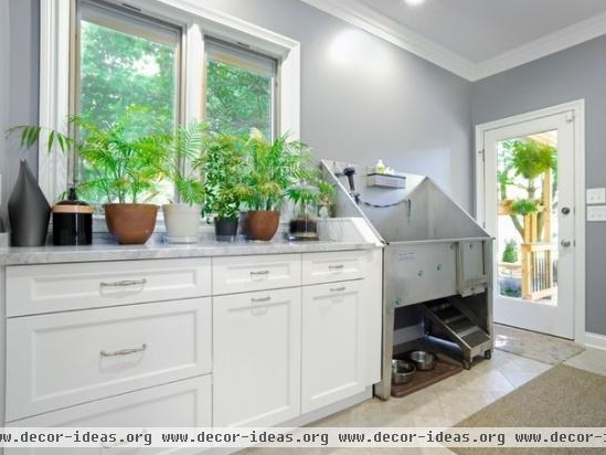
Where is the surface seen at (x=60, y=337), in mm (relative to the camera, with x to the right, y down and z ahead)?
(-749, 339, 1012)

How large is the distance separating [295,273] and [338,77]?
166 cm

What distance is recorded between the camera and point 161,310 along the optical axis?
117 centimetres

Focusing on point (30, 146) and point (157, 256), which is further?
point (30, 146)

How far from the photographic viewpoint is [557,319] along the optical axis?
2848 mm

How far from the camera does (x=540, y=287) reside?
2.99 m

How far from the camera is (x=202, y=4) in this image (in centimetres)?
187

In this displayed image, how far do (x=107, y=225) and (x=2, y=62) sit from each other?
29.8 inches

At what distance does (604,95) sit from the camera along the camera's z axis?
263 centimetres

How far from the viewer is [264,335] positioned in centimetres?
141

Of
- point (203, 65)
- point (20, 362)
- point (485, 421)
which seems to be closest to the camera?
point (20, 362)

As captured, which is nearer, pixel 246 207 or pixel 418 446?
pixel 418 446

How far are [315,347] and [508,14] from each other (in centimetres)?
292

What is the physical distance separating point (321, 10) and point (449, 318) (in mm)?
2476

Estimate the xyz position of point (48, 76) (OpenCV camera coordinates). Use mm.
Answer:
(-1149, -679, 1480)

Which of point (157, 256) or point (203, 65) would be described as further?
point (203, 65)

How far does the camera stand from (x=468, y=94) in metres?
3.48

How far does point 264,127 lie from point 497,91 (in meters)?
2.59

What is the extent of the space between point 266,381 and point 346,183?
1.51 meters

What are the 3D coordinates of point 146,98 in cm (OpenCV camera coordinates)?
(-88, -72, 183)

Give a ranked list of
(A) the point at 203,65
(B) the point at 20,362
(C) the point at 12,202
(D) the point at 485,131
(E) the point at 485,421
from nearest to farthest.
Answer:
(B) the point at 20,362
(C) the point at 12,202
(E) the point at 485,421
(A) the point at 203,65
(D) the point at 485,131

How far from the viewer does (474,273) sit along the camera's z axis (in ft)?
7.63

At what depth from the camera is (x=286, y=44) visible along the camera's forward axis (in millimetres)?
2175
